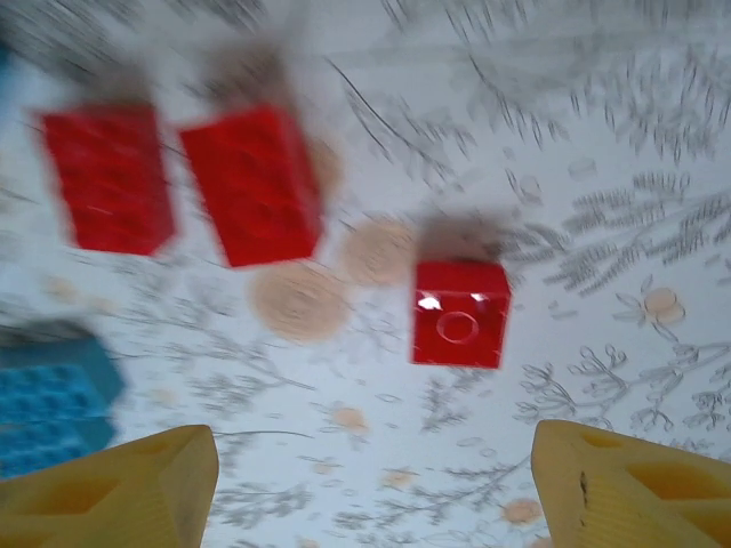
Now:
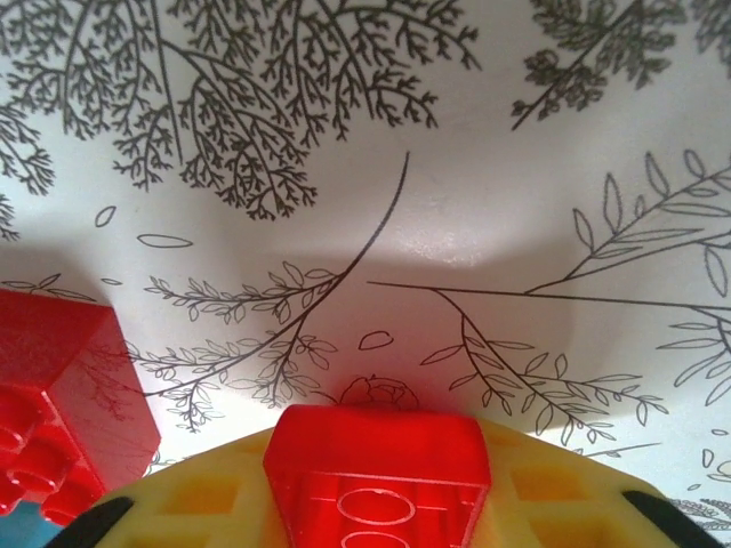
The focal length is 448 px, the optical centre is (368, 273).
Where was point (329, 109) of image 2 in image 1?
out of view
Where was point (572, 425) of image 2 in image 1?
[426, 163]
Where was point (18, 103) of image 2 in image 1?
out of view
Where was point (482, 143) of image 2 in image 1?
out of view
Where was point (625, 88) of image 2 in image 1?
out of view
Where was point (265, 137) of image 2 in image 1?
out of view
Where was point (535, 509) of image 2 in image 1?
on the gripper
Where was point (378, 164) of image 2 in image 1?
out of view
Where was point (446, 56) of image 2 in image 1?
out of view
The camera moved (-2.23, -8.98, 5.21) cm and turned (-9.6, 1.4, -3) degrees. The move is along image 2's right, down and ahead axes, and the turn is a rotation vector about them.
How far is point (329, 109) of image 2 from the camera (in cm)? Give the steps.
Match in image 1: out of view, so can't triangulate
Depth by eye ≈ 5.5 cm
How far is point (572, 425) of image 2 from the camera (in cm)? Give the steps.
Match in image 1: (426, 163)
Lens distortion: small
With the camera's turn undone = (426, 163) rotated by (9.6, -1.4, 3) degrees = (426, 83)
Parallax in y = 83 - 425 = -342 px
Pixels from centre = 83 - 273 = -190 px
Depth = (focal length · move down - pixels from centre · move ahead) / parallax = (448 · (-8.98) - (-190) · 5.21) / (-342) = (-4023.04 - (-989.9)) / (-342) = -3033.14 / (-342) = 8.9 cm
